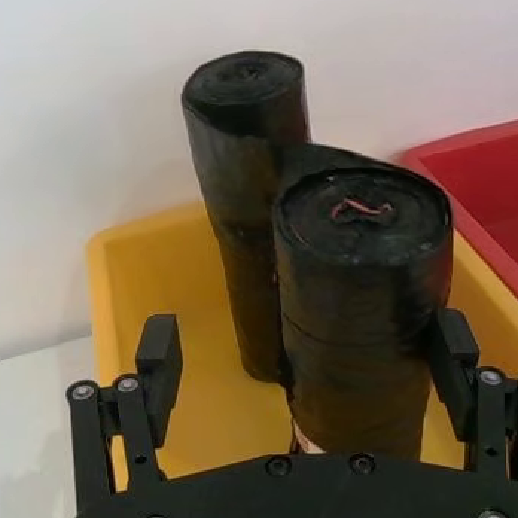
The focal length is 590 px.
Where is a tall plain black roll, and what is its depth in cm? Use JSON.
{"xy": [246, 100], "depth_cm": 21.4}
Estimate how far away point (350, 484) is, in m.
0.11
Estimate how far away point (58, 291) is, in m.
0.34
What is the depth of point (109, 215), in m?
0.32
